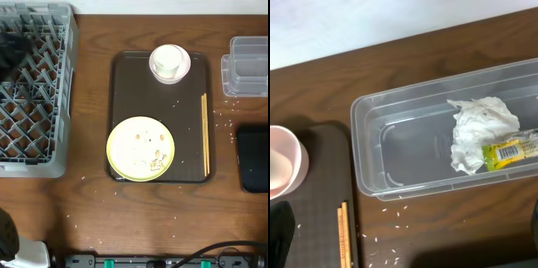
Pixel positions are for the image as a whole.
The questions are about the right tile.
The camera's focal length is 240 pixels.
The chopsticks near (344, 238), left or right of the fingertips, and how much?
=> 9.7 centimeters left.
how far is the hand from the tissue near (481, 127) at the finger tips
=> Close to 29.4 centimeters.
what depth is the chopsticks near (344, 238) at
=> Close to 36.7 centimeters.
